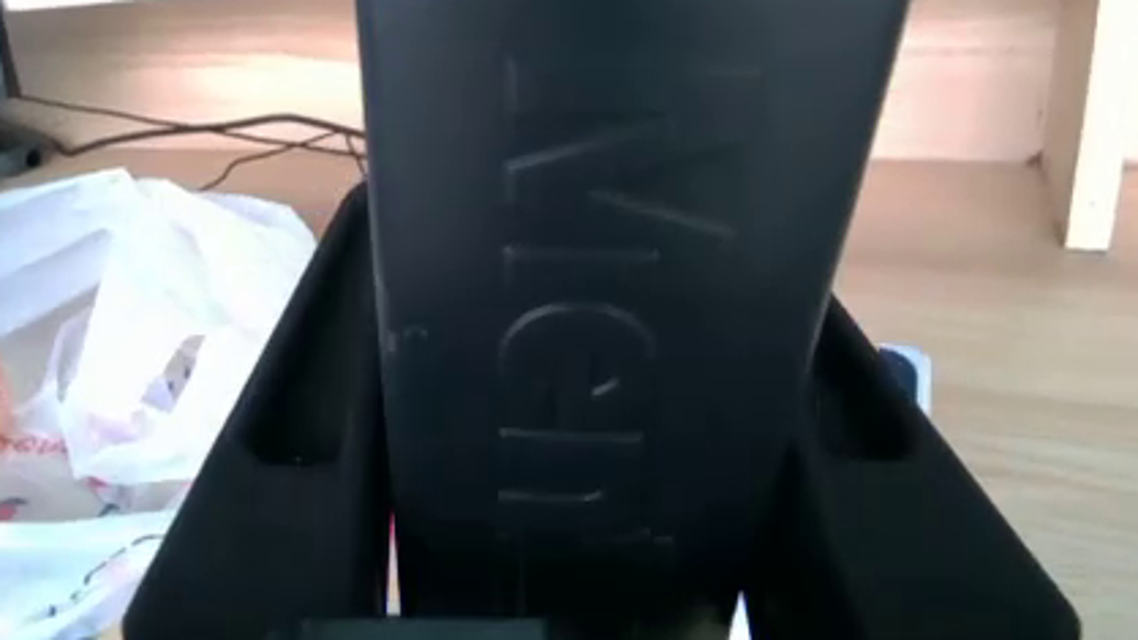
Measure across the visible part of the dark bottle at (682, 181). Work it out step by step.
Physical size ≈ 3.4 cm
Opposite edges: (371, 181), (858, 181)
Size in pixels = 858 - 371 = 487 px
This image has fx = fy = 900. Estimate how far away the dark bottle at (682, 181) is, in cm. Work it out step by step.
Depth = focal length × physical size / size in pixels = 900 × 3.4 / 487 = 6.3 cm
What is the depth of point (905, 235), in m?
0.467
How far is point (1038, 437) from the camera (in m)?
0.329
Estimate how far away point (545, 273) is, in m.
0.066
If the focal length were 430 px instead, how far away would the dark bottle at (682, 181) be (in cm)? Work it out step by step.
Depth = focal length × physical size / size in pixels = 430 × 3.4 / 487 = 3.0 cm
